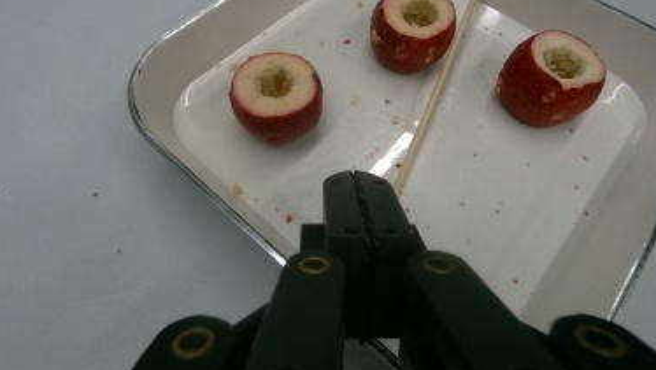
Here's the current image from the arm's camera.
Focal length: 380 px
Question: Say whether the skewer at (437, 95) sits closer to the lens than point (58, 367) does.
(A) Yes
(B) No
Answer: (B) No

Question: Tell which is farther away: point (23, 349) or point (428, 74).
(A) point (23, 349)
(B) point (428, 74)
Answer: (B) point (428, 74)

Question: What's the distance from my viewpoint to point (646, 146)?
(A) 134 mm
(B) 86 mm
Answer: (A) 134 mm

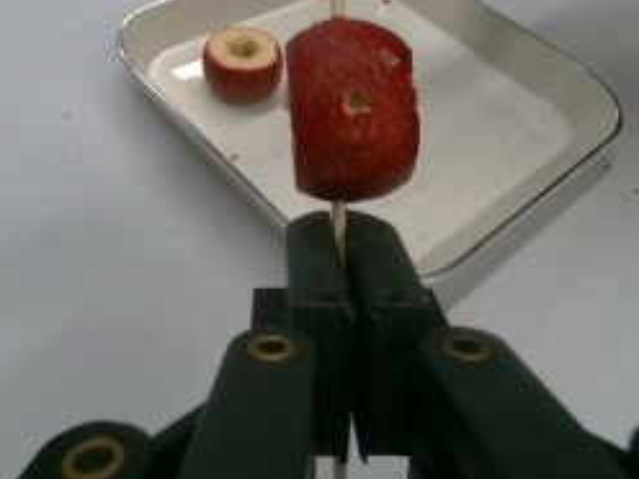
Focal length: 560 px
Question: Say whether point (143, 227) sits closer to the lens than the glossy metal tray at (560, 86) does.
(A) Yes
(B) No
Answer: (A) Yes

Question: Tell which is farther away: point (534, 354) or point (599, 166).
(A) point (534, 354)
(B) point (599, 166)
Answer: (B) point (599, 166)

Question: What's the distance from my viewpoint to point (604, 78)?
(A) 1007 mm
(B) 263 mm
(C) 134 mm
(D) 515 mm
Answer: (B) 263 mm

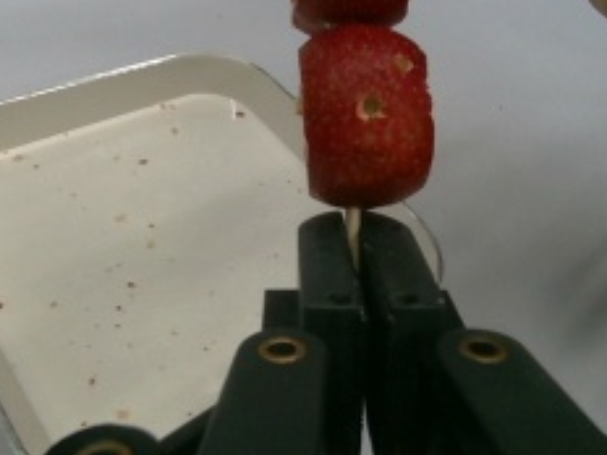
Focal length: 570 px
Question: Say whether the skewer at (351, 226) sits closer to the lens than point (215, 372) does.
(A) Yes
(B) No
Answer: (A) Yes

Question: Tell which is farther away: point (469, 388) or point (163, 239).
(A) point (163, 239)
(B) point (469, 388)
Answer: (A) point (163, 239)

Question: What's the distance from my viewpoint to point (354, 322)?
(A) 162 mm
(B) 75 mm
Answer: (B) 75 mm

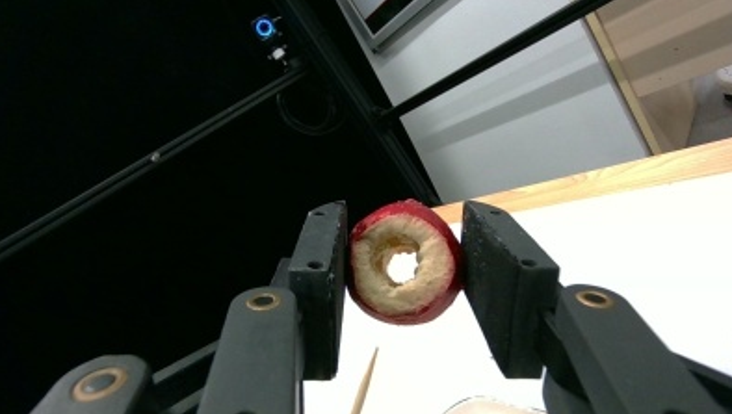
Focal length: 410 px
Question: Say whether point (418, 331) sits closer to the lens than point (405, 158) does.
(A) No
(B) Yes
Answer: (B) Yes

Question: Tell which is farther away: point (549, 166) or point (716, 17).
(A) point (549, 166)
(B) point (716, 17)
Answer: (A) point (549, 166)

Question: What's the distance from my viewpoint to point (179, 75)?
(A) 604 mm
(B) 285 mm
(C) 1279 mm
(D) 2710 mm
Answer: (C) 1279 mm

